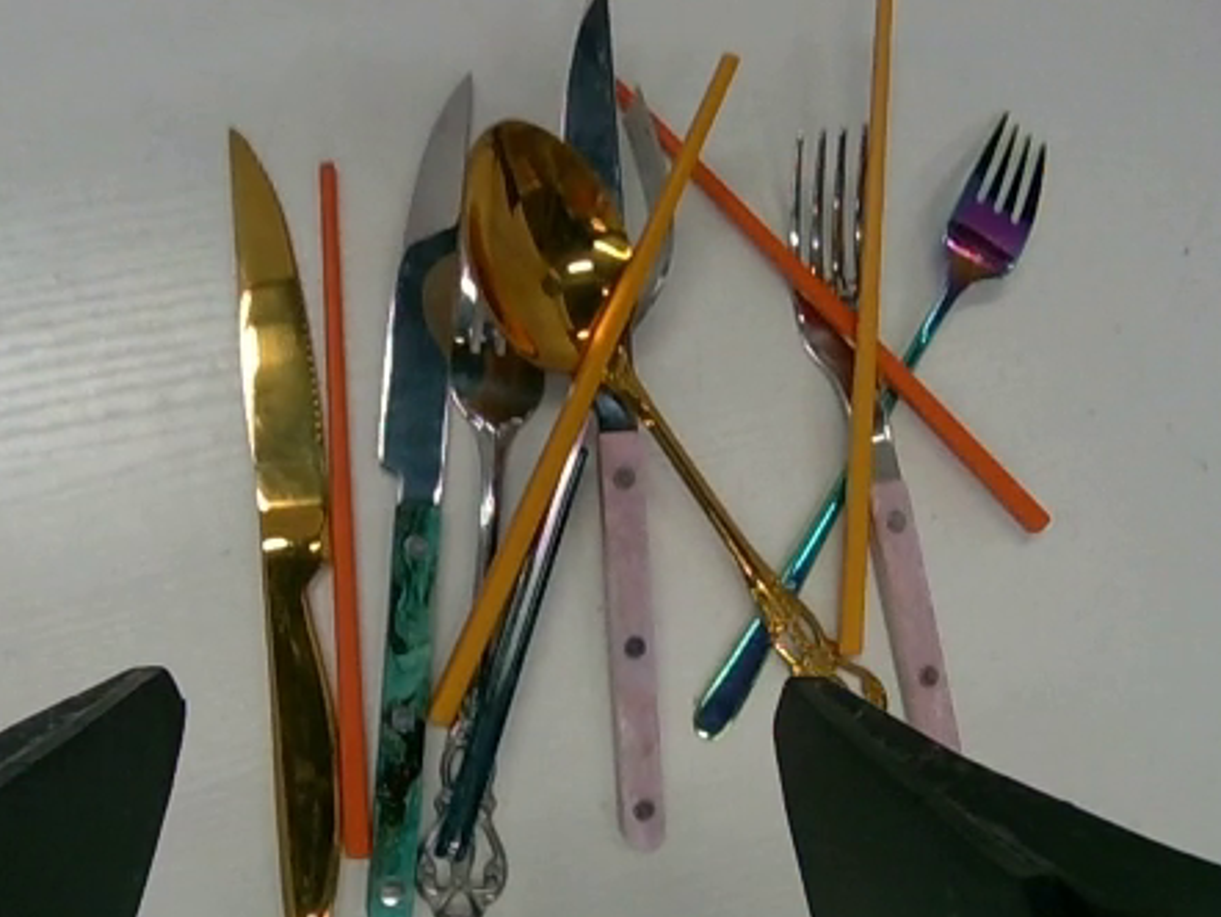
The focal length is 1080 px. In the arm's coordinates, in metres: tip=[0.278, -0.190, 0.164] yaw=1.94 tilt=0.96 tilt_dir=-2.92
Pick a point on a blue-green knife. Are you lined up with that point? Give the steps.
Blue-green knife: pixel (412, 396)
Spot straight below the gripper: (390, 670)
Gap right in the picture ~ 0.005 m
Gap up in the picture ~ 0.074 m
Picture right, in the arm's axes = (cos(yaw), sin(yaw)) = (cos(1.94), sin(1.94)) = (-0.361, 0.933)
Picture up, in the arm's axes = (-sin(yaw), cos(yaw)) = (-0.933, -0.361)
Move = gap right * picture right + gap up * picture up = 0.005 * (-0.361, 0.933) + 0.074 * (-0.933, -0.361) = (-0.071, -0.022) m
New position = tip + move = (0.278, -0.190) + (-0.071, -0.022) = (0.207, -0.212) m
Length of the move = sqrt((-0.071)**2 + (-0.022)**2) = 0.074 m
Lined up (within 0.02 m)? 0.074 >= 0.02, so no
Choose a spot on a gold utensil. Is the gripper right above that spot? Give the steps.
Gold utensil: pixel (280, 374)
Spot straight below the gripper: (390, 670)
Gap right in the picture ~ -0.031 m
Gap up in the picture ~ 0.078 m
Picture right, in the arm's axes = (cos(yaw), sin(yaw)) = (cos(1.94), sin(1.94)) = (-0.361, 0.933)
Picture up, in the arm's axes = (-sin(yaw), cos(yaw)) = (-0.933, -0.361)
Move = gap right * picture right + gap up * picture up = -0.031 * (-0.361, 0.933) + 0.078 * (-0.933, -0.361) = (-0.062, -0.057) m
New position = tip + move = (0.278, -0.190) + (-0.062, -0.057) = (0.216, -0.247) m
Length of the move = sqrt((-0.062)**2 + (-0.057)**2) = 0.084 m
Lined up (within 0.02 m)? 0.084 >= 0.02, so no
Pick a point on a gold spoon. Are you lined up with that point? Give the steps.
Gold spoon: pixel (542, 230)
Spot straight below the gripper: (390, 670)
Gap right in the picture ~ 0.030 m
Gap up in the picture ~ 0.103 m
Picture right, in the arm's axes = (cos(yaw), sin(yaw)) = (cos(1.94), sin(1.94)) = (-0.361, 0.933)
Picture up, in the arm's axes = (-sin(yaw), cos(yaw)) = (-0.933, -0.361)
Move = gap right * picture right + gap up * picture up = 0.030 * (-0.361, 0.933) + 0.103 * (-0.933, -0.361) = (-0.107, -0.009) m
New position = tip + move = (0.278, -0.190) + (-0.107, -0.009) = (0.171, -0.199) m
Length of the move = sqrt((-0.107)**2 + (-0.009)**2) = 0.107 m
Lined up (within 0.02 m)? 0.107 >= 0.02, so no
